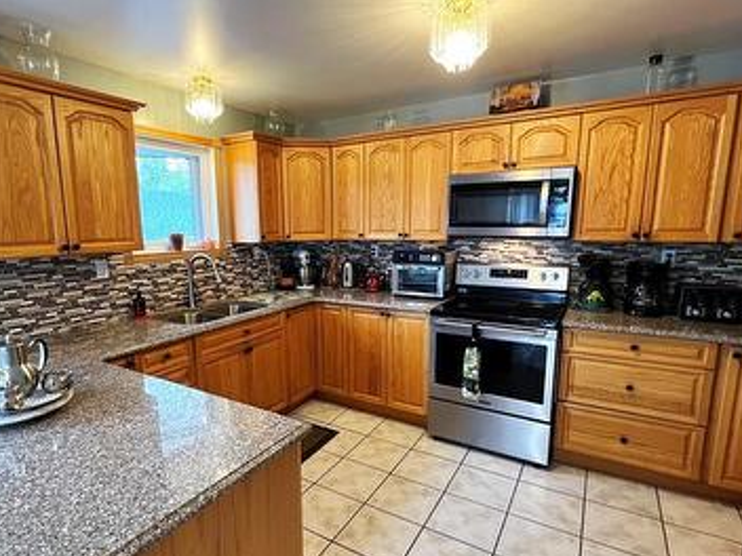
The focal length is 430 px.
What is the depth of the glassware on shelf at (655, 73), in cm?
253.5
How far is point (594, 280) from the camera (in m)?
2.730
